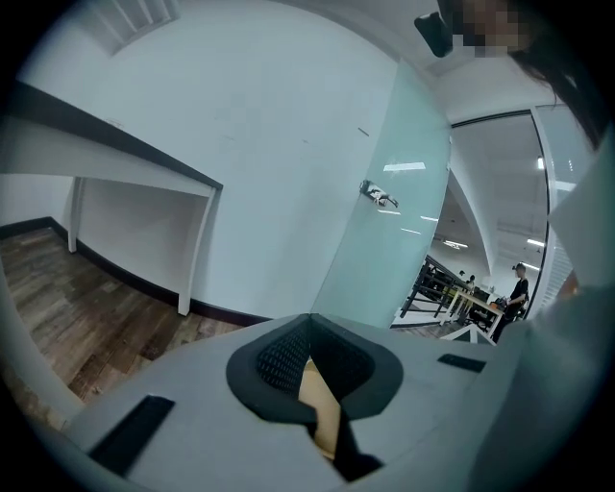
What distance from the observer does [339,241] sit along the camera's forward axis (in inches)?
35.06

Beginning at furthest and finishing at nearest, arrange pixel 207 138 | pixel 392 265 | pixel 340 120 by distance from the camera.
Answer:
pixel 392 265 > pixel 340 120 > pixel 207 138

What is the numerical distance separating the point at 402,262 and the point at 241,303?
1.164 metres

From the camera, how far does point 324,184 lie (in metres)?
0.789

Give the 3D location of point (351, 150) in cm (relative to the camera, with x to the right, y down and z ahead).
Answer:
(26.1, -58.4, 78.7)

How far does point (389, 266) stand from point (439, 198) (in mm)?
833

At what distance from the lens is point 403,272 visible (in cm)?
103.7

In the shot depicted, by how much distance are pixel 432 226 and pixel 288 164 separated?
4.187ft

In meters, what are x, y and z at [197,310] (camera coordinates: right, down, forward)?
(-0.689, 0.411, 0.722)

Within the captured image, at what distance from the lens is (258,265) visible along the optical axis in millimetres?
782

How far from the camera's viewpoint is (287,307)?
89.8 centimetres

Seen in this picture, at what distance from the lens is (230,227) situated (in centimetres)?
69.6

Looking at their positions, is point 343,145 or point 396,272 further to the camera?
point 396,272

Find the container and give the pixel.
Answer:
(319, 408)

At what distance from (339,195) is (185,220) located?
85.7 centimetres

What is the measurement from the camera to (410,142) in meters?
0.796

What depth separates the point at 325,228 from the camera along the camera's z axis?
2.783ft

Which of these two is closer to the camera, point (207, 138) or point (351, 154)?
point (207, 138)
